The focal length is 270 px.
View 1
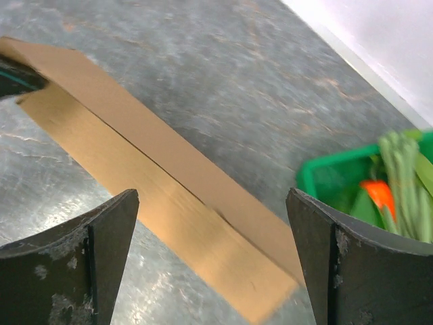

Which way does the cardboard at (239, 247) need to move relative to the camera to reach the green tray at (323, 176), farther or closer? farther
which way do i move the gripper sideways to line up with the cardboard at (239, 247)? right
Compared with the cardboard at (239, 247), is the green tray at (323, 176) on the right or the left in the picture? right
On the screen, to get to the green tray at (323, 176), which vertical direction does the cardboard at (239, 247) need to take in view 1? up
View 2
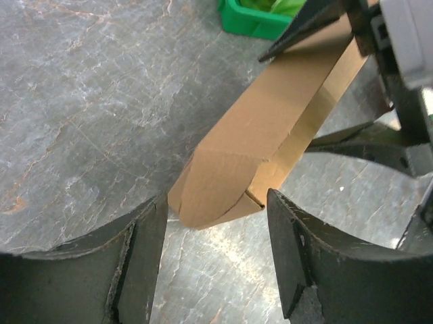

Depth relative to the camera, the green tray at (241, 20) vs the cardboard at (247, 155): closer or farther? farther
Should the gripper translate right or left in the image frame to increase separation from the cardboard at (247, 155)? left
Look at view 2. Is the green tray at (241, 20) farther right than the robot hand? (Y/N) Y
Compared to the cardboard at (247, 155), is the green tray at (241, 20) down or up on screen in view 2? up
